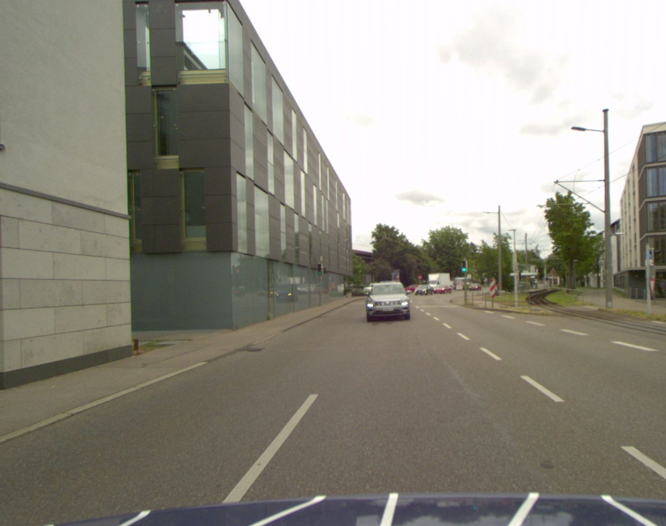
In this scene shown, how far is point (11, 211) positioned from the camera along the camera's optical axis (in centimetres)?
775

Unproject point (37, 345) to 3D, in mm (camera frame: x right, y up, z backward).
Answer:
(-5018, -1461, -8005)

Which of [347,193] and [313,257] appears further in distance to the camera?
[347,193]

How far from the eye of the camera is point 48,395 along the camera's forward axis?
24.8 ft

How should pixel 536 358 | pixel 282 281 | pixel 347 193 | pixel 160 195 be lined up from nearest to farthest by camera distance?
pixel 536 358 < pixel 160 195 < pixel 282 281 < pixel 347 193

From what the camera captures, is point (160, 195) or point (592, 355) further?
point (160, 195)

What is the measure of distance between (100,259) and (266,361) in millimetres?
4119

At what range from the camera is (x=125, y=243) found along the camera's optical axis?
414 inches

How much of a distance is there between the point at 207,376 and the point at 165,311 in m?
8.98

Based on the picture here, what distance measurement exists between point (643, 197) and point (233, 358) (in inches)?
1454

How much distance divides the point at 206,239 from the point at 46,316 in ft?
28.3

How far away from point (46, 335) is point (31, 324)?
38 centimetres

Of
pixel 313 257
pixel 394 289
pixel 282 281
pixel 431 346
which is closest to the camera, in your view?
pixel 431 346

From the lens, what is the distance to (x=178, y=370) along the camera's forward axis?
9369 mm

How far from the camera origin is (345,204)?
48.4 meters

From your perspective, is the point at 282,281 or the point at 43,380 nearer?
the point at 43,380

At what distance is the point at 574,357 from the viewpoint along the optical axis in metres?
8.13

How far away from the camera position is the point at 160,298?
1706cm

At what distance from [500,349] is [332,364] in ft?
13.5

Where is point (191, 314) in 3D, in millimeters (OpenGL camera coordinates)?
(-5200, -2014, -16815)

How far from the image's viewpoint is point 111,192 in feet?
33.4

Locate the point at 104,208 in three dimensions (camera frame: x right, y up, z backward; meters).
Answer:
(-4.79, 1.14, -9.88)

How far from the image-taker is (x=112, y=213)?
33.4 ft
